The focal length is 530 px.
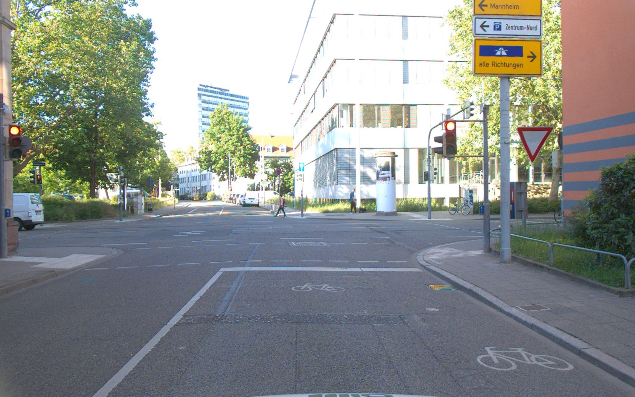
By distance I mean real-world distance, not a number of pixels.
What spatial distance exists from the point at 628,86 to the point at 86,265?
581 inches

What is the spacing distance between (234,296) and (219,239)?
10763mm

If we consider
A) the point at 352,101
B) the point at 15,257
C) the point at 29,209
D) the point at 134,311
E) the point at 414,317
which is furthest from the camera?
the point at 352,101

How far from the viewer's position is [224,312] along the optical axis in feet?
23.2

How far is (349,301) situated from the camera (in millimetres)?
7822

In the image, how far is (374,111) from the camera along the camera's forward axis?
172ft

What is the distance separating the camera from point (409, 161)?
157ft

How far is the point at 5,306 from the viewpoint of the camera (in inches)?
327

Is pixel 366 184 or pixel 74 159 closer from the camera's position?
pixel 74 159

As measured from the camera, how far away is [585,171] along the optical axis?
16279mm

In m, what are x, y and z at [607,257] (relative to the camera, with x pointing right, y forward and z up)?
(4.96, 9.30, -1.04)

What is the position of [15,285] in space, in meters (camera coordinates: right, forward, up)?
(-5.54, 9.65, -1.55)

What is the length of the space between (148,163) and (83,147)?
5.92 metres

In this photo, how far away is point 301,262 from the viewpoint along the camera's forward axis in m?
12.3

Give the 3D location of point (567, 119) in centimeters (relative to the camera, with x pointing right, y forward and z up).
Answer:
(785, 1713, 231)

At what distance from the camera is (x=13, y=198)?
14.5 m

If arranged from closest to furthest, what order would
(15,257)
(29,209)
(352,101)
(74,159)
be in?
(15,257), (29,209), (74,159), (352,101)

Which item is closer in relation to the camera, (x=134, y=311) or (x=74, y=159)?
(x=134, y=311)

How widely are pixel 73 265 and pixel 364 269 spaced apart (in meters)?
7.05

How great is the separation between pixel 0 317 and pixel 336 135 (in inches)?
1590

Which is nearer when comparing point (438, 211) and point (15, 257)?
point (15, 257)

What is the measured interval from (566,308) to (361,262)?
5.86 m

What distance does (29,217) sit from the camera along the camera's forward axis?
87.4 ft
